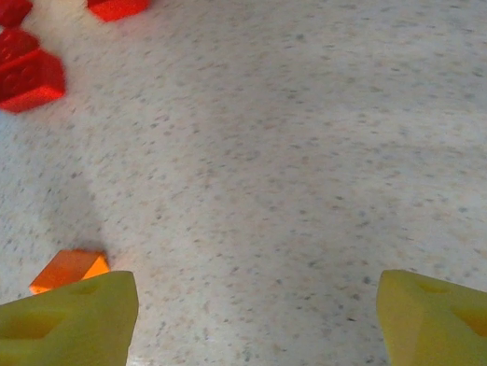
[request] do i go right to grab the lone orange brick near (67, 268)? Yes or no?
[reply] No
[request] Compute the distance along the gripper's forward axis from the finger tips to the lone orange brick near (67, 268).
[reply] About 3.8 inches, forward only.
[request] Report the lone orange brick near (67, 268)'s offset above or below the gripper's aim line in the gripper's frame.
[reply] Shift 3.4 inches down.
